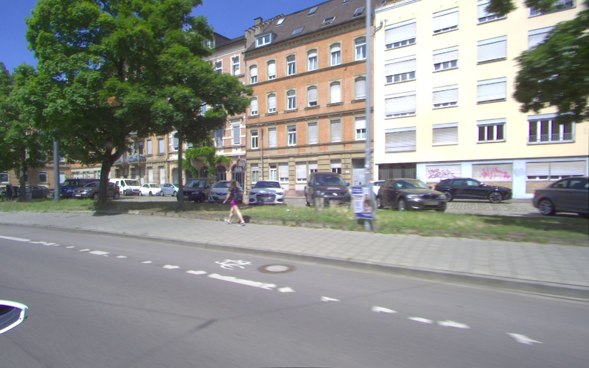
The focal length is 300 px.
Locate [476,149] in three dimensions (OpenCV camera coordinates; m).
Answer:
(13.21, -2.83, 21.89)

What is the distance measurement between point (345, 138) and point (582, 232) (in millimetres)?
20427

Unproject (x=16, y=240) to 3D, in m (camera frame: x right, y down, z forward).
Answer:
(-8.84, 1.57, 9.56)

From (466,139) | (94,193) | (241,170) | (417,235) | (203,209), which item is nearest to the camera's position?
(417,235)

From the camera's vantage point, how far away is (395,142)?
81.6 feet

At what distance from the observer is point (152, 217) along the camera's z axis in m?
13.4

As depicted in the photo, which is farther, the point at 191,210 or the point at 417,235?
the point at 191,210

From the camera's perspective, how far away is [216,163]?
35.1 metres

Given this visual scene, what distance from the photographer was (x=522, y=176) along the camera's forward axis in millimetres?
20630

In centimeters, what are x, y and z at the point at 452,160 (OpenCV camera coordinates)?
(1187, -212, 2269)

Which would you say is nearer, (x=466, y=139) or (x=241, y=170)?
(x=466, y=139)

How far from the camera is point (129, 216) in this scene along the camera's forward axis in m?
14.4

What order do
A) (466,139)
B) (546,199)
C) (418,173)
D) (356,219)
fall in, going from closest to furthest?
(356,219) → (546,199) → (466,139) → (418,173)

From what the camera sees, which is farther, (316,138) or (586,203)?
(316,138)

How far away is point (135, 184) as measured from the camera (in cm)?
3867

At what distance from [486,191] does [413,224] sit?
12757 millimetres

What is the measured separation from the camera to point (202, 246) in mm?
8136

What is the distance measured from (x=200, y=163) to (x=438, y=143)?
26.1m

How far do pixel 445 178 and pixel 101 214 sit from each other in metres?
22.7

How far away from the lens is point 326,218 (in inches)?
382

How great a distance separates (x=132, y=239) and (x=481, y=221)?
11073 millimetres

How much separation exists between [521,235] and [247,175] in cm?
2782

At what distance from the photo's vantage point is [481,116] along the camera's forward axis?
71.2 ft
